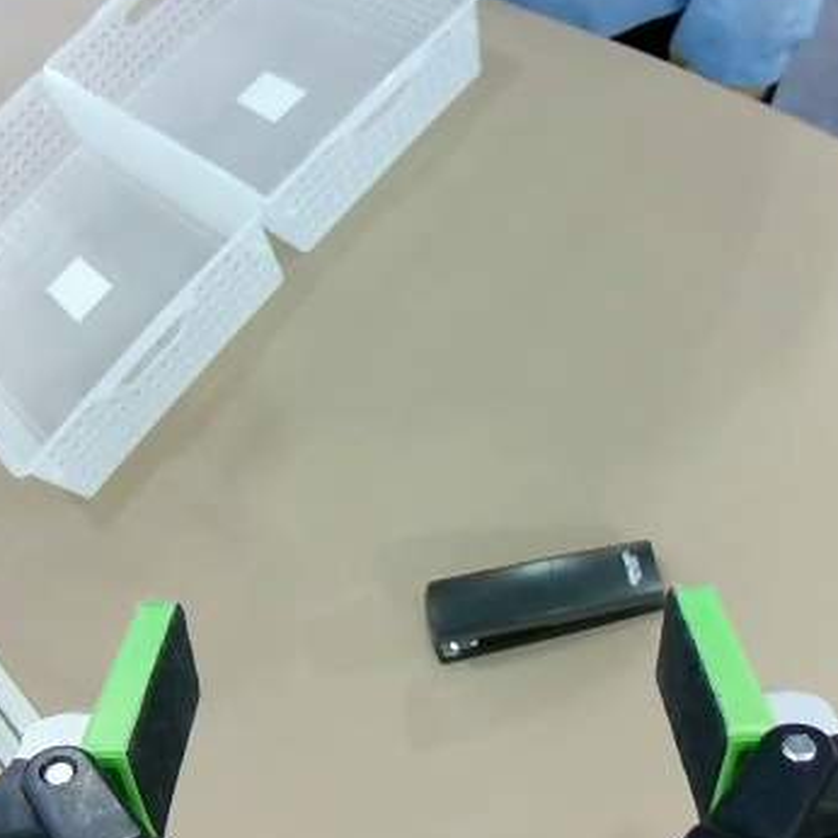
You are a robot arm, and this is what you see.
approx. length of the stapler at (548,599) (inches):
4.5
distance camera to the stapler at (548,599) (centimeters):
40.2
